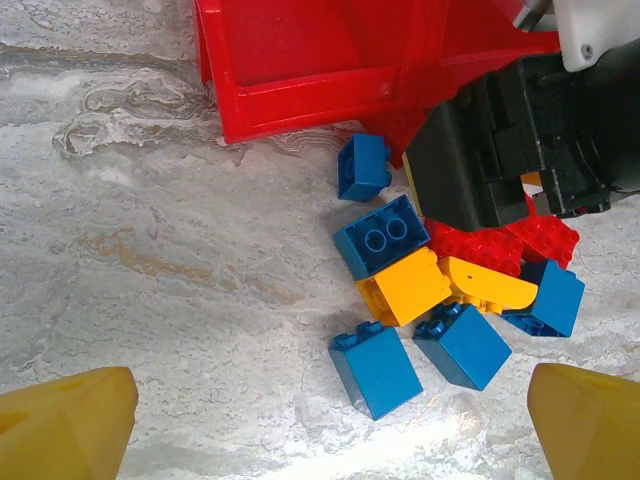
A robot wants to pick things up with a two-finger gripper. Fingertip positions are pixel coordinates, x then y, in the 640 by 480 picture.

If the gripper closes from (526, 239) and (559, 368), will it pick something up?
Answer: No

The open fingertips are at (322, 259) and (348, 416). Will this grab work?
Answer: No

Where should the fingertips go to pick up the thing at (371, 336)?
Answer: [[439, 249], [471, 391]]

